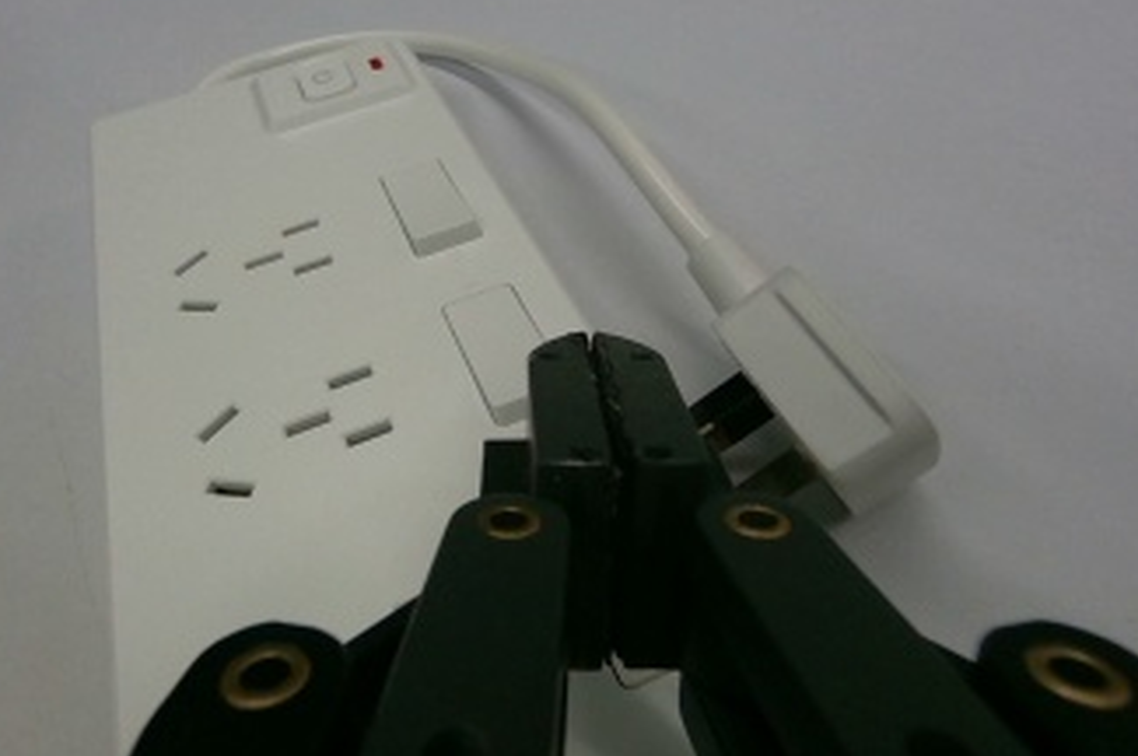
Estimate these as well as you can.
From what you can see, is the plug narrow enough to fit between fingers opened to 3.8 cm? yes
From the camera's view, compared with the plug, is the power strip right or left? left
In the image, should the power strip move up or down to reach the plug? down
